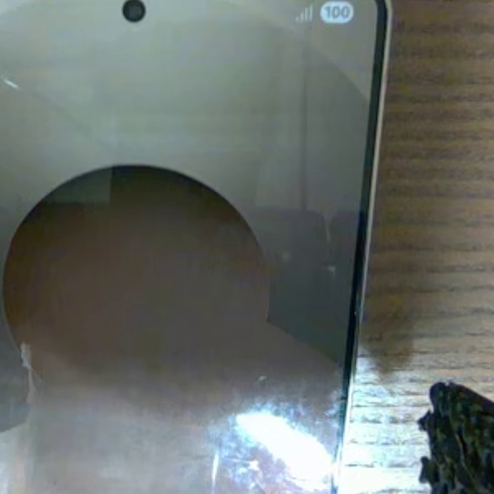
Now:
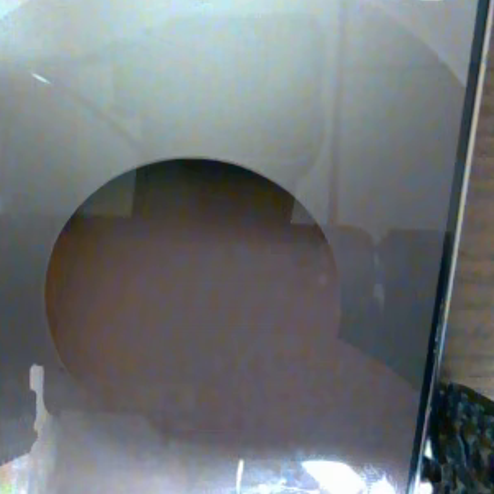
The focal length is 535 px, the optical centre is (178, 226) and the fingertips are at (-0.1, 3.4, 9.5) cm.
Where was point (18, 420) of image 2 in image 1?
out of view
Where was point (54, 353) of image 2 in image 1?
[13, 345]
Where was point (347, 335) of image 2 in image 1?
[275, 319]
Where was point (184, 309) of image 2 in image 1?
[132, 299]
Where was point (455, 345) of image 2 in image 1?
[376, 327]
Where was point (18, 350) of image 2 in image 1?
out of view
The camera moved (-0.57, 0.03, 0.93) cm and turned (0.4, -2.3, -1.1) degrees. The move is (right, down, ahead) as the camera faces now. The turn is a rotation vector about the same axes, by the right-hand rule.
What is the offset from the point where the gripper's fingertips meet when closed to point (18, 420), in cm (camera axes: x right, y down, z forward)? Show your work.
In image 1: out of view, so can't triangulate
Estimated depth ≈ 8.8 cm
Right of the camera = (x − centre x) × depth ÷ focal length = (18 − 178) × 8.8 ÷ 535 = -2.6 cm
Down from the camera = (y − centre y) × depth ÷ focal length = (420 − 226) × 8.8 ÷ 535 = 3.2 cm
Offset = (right, down, depth) − fingertips = (-2.6, 3.2, 8.8) − (-0.1, 3.4, 9.5) = (-2.5, -0.2, -0.7) cm
Between the fingers? maybe
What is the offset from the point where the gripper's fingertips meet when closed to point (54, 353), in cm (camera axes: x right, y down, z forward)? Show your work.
In image 1: (13, 345)
Lens distortion: small
Without the rotation = (13, 345) rotated by (-0.4, 2.3, 1.1) degrees = (34, 345)
Disparity in x = 34 − 54 = -20 px
Pixels from centre = 34 − 178 = -144 px
Depth = (focal length × move right − pixels from centre × move ahead) ÷ disparity = (535 × (-0.57) − (-144) × 0.93) ÷ (-20) = (-304.95 − (-133.92)) ÷ (-20) = -171.03 ÷ (-20) = 8.6 cm
Right of the camera = (x − centre x) × depth ÷ focal length = (54 − 178) × 8.6 ÷ 535 = -2.0 cm
Down from the camera = (y − centre y) × depth ÷ focal length = (353 − 226) × 8.6 ÷ 535 = 2.0 cm
Offset = (right, down, depth) − fingertips = (-2.0, 2.0, 8.6) − (-0.1, 3.4, 9.5) = (-1.9, -1.4, -0.9) cm
Between the fingers? maybe
